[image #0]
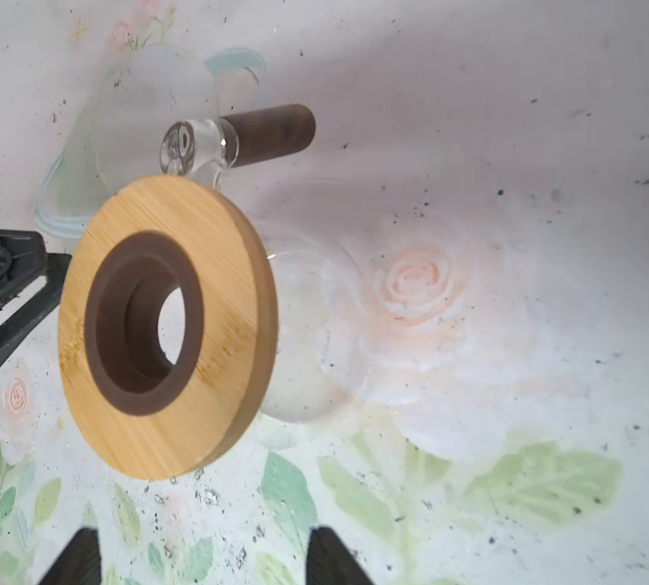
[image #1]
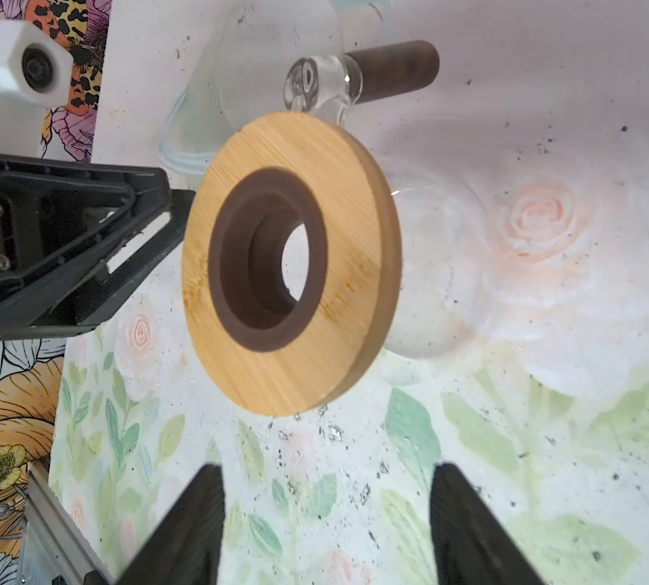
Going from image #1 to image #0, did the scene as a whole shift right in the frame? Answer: no
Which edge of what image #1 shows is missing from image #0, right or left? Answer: left
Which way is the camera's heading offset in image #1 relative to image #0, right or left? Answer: left
